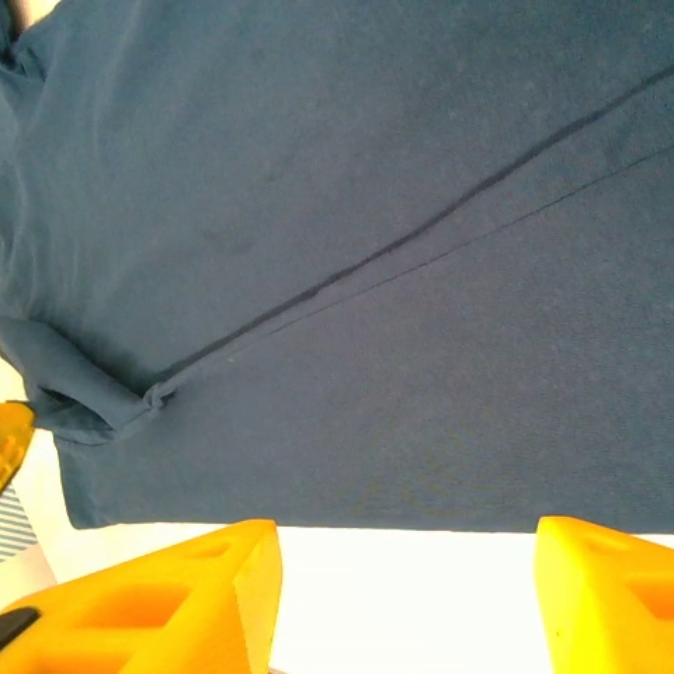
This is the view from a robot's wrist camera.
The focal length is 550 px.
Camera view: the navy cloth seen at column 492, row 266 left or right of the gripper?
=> right
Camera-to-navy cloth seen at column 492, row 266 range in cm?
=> 19.4 cm
